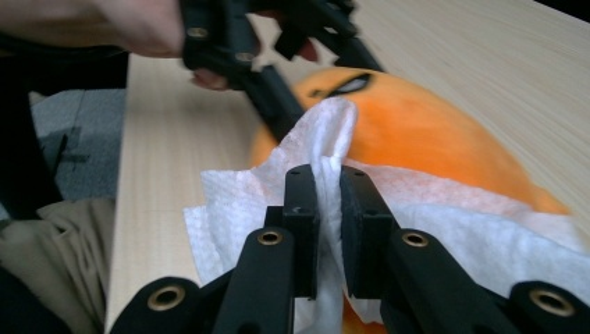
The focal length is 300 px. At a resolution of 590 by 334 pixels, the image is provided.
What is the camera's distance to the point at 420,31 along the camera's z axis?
40.1 cm

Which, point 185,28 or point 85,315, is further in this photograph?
point 85,315

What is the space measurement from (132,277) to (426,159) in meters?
0.171

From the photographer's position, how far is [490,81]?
1.039ft

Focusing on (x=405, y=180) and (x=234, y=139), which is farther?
(x=234, y=139)

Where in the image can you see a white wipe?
(327,139)

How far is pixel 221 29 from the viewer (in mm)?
150

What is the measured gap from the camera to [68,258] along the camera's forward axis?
27.4cm

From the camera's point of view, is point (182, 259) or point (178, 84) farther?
point (178, 84)

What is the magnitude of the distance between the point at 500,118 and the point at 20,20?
37.6 centimetres

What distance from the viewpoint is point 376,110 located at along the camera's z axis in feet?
0.400

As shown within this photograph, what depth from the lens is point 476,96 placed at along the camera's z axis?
297 mm

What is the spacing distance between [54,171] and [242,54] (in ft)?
4.203

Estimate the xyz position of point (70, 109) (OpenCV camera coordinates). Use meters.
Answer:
(-1.023, -0.263, 1.368)

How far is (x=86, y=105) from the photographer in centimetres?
138.4

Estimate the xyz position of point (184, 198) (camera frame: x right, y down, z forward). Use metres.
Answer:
(-0.079, 0.022, 0.216)

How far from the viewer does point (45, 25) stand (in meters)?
0.198

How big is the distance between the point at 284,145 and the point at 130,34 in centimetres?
13.7
